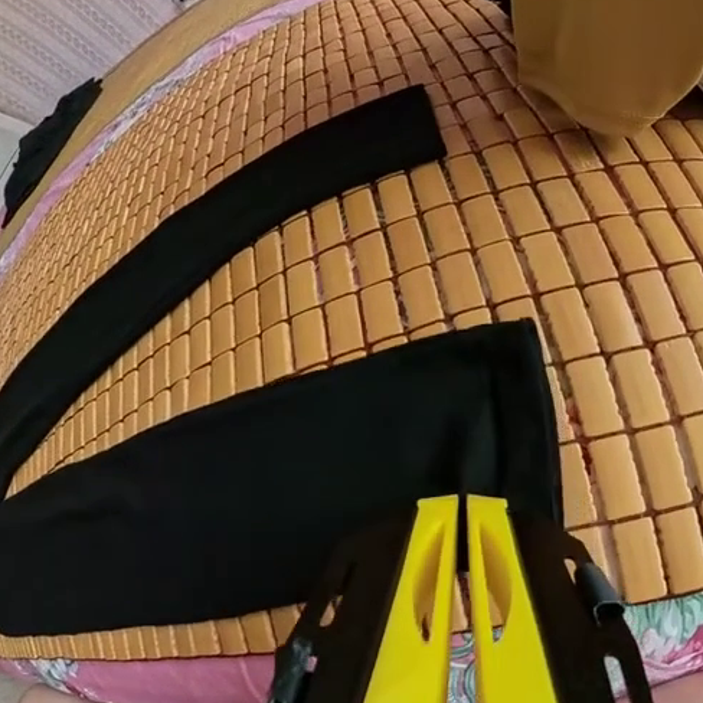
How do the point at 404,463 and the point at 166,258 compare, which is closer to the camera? The point at 404,463 is closer.
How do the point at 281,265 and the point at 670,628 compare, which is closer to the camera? The point at 670,628 is closer.
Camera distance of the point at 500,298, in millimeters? Somewhere near 216 millimetres.
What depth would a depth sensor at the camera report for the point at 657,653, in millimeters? Its depth is about 117 millimetres.
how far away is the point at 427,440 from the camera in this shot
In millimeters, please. The camera is 198 millimetres from the point at 427,440.
